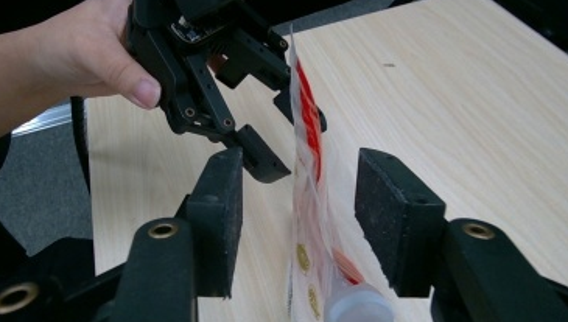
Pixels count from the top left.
How far back from the lens is the spot at pixel (165, 11)? No need to be exact. Tell me briefly.

Depth: 18 cm.

What's the spatial distance between the spot at pixel (69, 39) and the spot at pixel (103, 50)? No need to be exact. Answer in a sentence.

It's about 3 cm.

I'd like the distance from the camera to the spot at pixel (487, 73). No need to be exact. Tell me briefly.

Depth: 42 cm.

